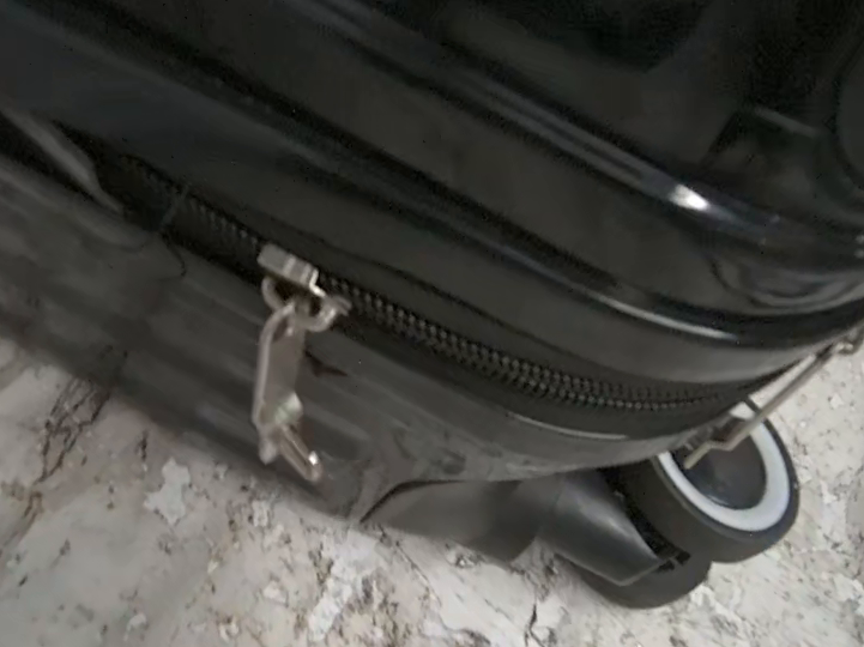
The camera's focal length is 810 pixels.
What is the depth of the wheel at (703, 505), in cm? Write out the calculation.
Real size ≈ 4.4 cm
Endpoints: (643, 524), (796, 478)
Size in pixels = √((796 − 643)² + (524 − 478)²) = 160 px
Depth = focal length × real size / size in pixels = 810 × 4.4 / 160 = 22.3 cm
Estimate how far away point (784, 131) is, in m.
0.079
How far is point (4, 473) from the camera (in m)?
0.209
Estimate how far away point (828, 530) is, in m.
0.286
